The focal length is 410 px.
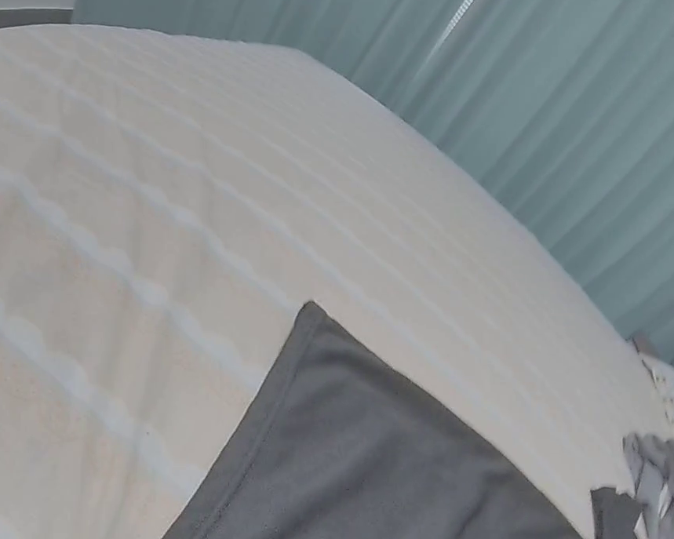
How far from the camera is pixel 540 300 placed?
0.785 metres

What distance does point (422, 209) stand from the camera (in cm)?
67.1

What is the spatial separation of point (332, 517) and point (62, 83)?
452 millimetres

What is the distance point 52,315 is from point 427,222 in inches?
21.40

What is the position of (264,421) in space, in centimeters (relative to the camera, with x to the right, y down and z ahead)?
(-3.7, 8.0, 20.5)

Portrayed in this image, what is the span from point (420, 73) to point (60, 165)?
1.479 meters

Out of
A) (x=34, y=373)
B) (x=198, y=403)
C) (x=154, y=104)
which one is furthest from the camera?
(x=154, y=104)

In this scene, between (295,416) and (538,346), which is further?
(538,346)

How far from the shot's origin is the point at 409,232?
55.0 centimetres

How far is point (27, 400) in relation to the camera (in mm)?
134

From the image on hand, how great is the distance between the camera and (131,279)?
220 millimetres

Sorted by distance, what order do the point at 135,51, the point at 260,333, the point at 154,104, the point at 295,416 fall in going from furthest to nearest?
the point at 135,51
the point at 154,104
the point at 260,333
the point at 295,416

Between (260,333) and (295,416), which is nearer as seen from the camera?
(295,416)

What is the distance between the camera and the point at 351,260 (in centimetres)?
39.5

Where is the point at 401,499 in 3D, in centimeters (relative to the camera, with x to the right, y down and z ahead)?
(4.5, 13.3, 22.4)

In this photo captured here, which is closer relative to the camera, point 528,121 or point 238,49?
point 238,49

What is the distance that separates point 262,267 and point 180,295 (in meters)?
0.081

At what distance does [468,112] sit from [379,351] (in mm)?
1415

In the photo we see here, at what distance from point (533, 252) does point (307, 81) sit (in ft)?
2.263

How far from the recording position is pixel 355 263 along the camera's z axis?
398 mm

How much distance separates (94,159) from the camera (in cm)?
28.3

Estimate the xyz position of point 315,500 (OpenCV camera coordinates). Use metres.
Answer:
(-0.006, 0.116, 0.187)

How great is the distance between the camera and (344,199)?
0.497 meters
